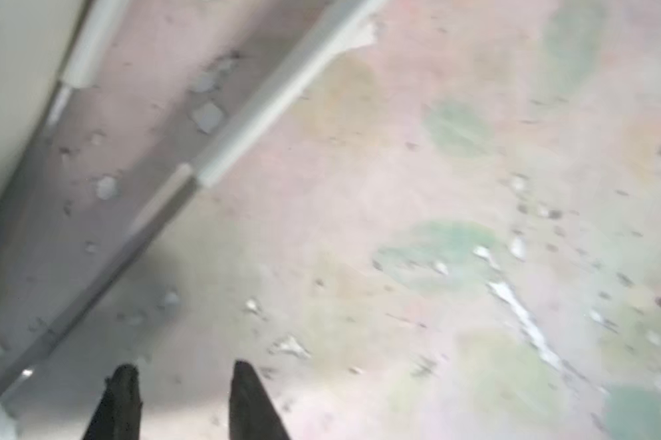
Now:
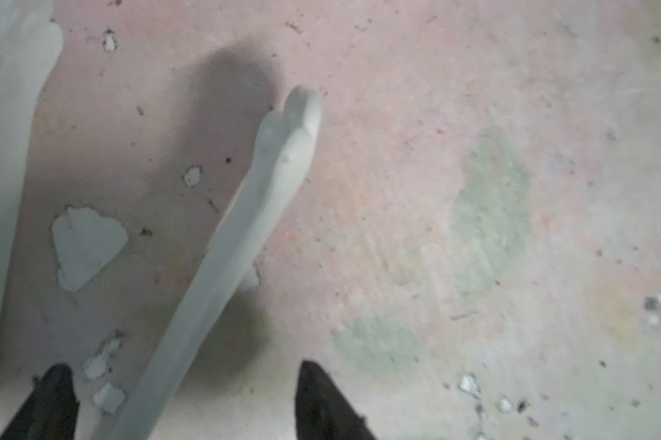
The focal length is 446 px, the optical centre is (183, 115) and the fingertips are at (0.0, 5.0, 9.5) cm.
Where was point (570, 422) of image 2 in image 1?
[586, 238]
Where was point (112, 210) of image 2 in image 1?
out of view
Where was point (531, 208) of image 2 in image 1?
[601, 43]
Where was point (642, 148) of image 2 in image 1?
out of view
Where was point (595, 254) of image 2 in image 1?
[636, 97]
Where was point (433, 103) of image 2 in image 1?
out of view
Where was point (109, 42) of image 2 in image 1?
out of view
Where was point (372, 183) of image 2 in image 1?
out of view
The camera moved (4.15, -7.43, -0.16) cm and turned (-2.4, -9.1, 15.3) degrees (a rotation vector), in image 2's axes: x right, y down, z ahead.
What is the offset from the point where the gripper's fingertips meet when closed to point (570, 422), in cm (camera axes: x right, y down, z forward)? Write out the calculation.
In image 1: (586, 238)
Lens distortion: small
Corrected for the turn = (586, 238) rotated by (2.4, 9.1, -15.3) degrees = (755, 99)
Disparity in y = 99 - 422 = -323 px
Pixels from centre = 99 - 115 = -16 px
Depth = (focal length * move down - pixels from centre * move ahead) / disparity = (446 * (-7.43) - (-16) * (-0.16)) / (-323) = (-3313.78 - 2.56) / (-323) = -3316.34 / (-323) = 10.3 cm
Right of the camera ~ 9.0 cm
Down from the camera ~ 6.7 cm
Offset = (right, down, depth) - fingertips = (9.0, 6.7, 10.3) - (0.0, 5.0, 9.5) = (9.0, 1.7, 0.8) cm
Between the fingers? no
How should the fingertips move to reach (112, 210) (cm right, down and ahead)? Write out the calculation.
In image 1: out of view, so can't triangulate
Estimated depth ~ 10.6 cm
Right of the camera ~ -1.7 cm
Down from the camera ~ 2.1 cm
Offset = (right, down, depth) - fingertips = (-1.7, 2.1, 10.6) - (0.0, 5.0, 9.5) = (-1.7, -2.9, 1.1) cm
Between the fingers? no
